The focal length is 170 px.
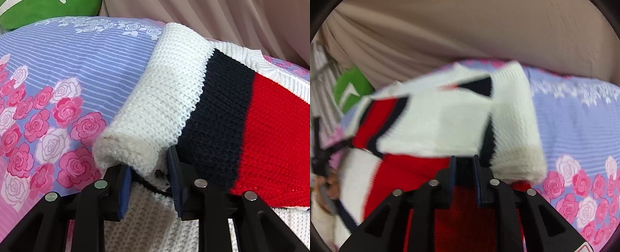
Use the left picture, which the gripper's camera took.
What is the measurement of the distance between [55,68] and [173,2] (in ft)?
0.980

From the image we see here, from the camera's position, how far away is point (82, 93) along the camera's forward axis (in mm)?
157

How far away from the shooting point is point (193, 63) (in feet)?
0.456

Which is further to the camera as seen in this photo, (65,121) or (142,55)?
(142,55)

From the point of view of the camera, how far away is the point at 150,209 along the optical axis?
0.106 m

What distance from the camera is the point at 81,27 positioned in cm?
22.8

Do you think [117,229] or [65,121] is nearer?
[117,229]

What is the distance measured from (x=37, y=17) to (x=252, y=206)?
0.484 meters

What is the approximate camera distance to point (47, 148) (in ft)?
0.416

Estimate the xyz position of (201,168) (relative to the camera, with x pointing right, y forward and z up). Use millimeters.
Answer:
(31, 106, -28)

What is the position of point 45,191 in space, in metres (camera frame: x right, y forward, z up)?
(-0.082, 0.101, -0.052)

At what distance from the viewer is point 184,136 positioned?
0.114 meters

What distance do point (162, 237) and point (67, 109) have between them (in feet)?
0.453

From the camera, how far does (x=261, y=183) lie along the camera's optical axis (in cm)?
10.1

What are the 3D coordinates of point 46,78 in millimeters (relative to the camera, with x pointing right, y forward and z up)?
(-135, 171, 57)

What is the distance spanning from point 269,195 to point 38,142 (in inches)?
7.88

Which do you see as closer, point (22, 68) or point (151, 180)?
point (151, 180)

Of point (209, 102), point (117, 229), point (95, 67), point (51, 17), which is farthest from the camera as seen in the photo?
point (51, 17)

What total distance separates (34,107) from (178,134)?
0.154 meters

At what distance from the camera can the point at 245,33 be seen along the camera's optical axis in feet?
0.975

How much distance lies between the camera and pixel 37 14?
10.23 inches

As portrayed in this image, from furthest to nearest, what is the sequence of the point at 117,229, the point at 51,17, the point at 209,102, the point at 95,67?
1. the point at 51,17
2. the point at 95,67
3. the point at 209,102
4. the point at 117,229

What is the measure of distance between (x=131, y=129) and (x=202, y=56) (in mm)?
103
